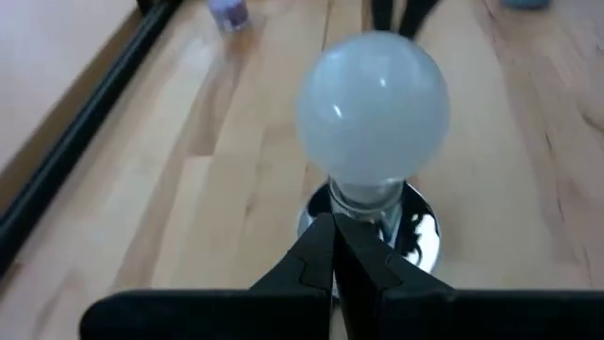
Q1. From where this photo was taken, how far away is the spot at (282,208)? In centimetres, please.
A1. It's about 24.5cm away.

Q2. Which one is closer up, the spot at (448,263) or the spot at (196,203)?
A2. Should be the spot at (448,263).

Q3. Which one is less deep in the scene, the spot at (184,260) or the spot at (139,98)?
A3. The spot at (184,260) sits closer.

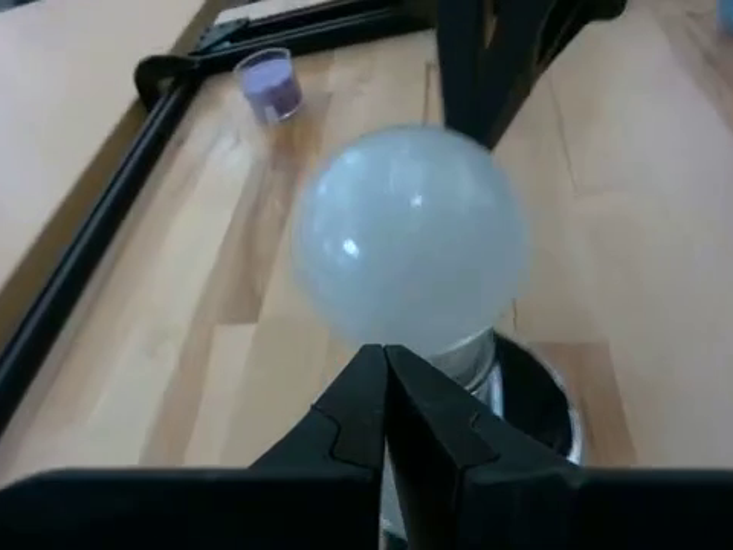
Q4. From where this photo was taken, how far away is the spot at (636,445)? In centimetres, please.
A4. It's about 20.1cm away.

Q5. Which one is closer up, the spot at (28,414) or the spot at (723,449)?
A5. Should be the spot at (723,449).

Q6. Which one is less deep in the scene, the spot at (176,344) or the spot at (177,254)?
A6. The spot at (176,344) sits closer.

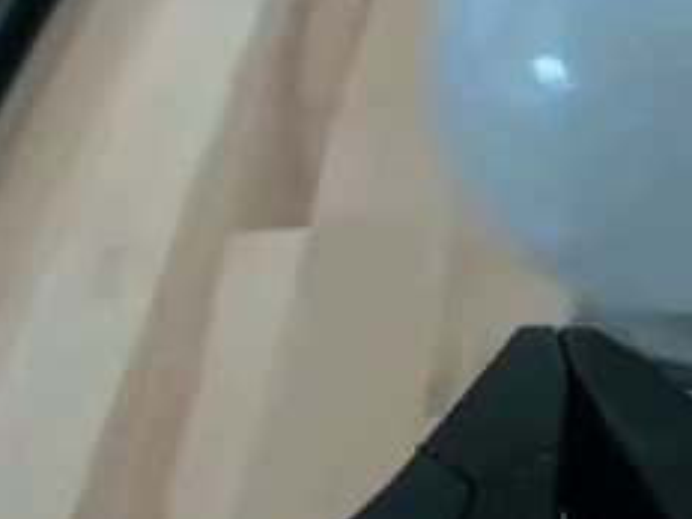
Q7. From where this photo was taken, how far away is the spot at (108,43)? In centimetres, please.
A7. It's about 38.2cm away.

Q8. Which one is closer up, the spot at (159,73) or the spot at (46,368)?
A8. Should be the spot at (46,368).

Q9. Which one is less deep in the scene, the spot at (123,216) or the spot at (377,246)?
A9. The spot at (377,246) sits closer.

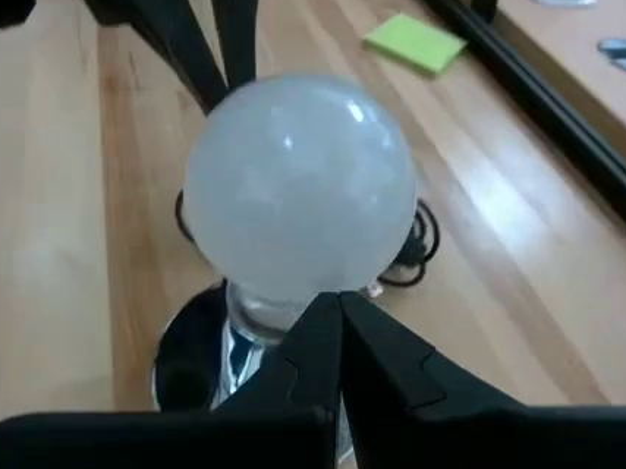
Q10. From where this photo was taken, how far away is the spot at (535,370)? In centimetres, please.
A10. It's about 24.7cm away.

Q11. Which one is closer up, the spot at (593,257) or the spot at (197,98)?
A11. Should be the spot at (197,98).

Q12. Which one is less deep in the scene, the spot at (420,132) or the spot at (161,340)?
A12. The spot at (161,340) sits closer.

